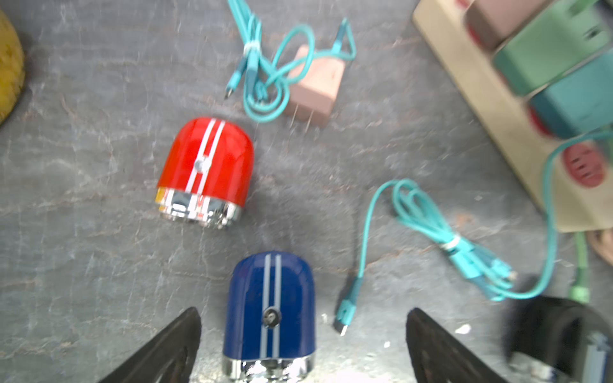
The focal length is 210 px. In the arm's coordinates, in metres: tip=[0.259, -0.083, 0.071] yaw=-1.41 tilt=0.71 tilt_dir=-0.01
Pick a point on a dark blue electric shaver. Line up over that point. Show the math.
Dark blue electric shaver: at (269, 314)
Where the gripper would land: (295, 296)
Offset right in the picture: about -0.015 m
Offset up in the picture: about -0.008 m
Picture right, in the arm's axes = (cos(yaw), sin(yaw)) = (cos(-1.41), sin(-1.41)) = (0.160, -0.987)
Picture up, in the arm's axes = (-sin(yaw), cos(yaw)) = (0.987, 0.160)
Move = offset right * picture right + offset up * picture up = -0.015 * (0.160, -0.987) + (-0.008) * (0.987, 0.160) = (-0.010, 0.014) m
Goal = tip + move = (0.259, -0.083) + (-0.010, 0.014) = (0.249, -0.069) m
Distance to move = sqrt((-0.010)^2 + 0.014^2) = 0.017 m
Already lined up (within 0.02 m)? 0.017 < 0.02, so yes
